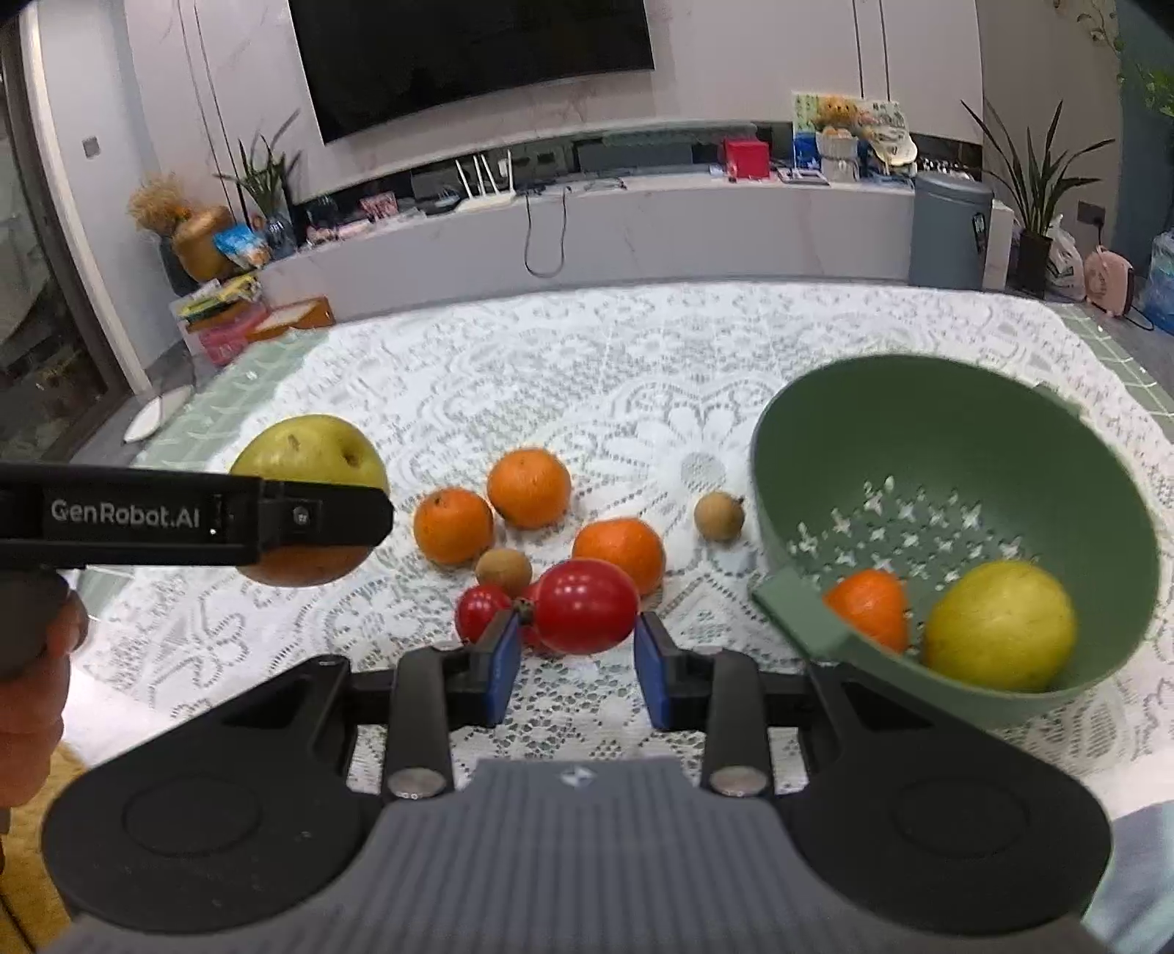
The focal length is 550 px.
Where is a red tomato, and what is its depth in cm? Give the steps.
Pixel: (585, 606)
Opposite edges: (528, 606), (638, 606)
Size in pixels = 638 − 528 = 110 px
Actual size ≈ 2.9 cm
Distance from the camera = focal length × actual size / size in pixels = 550 × 2.9 / 110 = 14.5 cm
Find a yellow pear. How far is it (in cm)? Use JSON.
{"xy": [999, 624], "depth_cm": 15.5}
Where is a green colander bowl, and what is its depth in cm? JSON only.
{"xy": [954, 412], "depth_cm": 24.5}
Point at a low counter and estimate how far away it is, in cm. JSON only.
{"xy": [661, 221], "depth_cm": 152.6}
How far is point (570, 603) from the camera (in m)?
0.137
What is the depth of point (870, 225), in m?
1.386
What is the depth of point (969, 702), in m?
0.126
